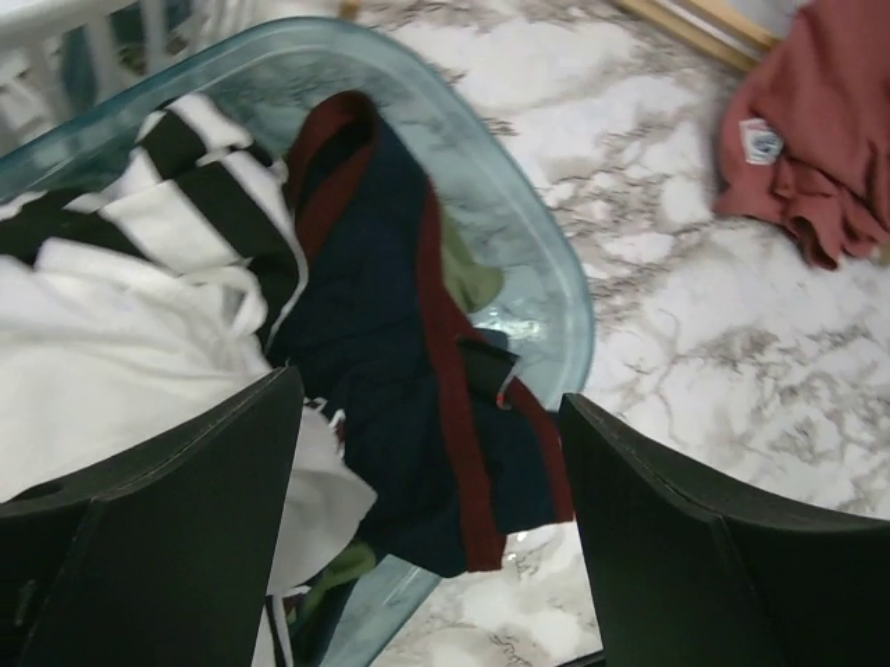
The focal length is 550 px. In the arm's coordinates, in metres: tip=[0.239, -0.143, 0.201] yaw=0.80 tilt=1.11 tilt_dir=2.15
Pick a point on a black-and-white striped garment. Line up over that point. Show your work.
Black-and-white striped garment: at (196, 202)
Where the gripper would land: (335, 422)
Offset right in the picture ≈ -0.062 m
Offset up in the picture ≈ 0.062 m
Picture right, in the arm's axes = (cos(yaw), sin(yaw)) = (cos(0.80), sin(0.80)) = (0.697, 0.717)
Picture up, in the arm's axes = (-sin(yaw), cos(yaw)) = (-0.717, 0.697)
Move = offset right × picture right + offset up × picture up = -0.062 × (0.697, 0.717) + 0.062 × (-0.717, 0.697) = (-0.088, -0.001) m
Target = tip + move = (0.239, -0.143) + (-0.088, -0.001) = (0.151, -0.144) m
Length of the move = √((-0.088)² + (-0.001)²) = 0.088 m
Already lined up (within 0.02 m)? 0.088 ≥ 0.02, so no
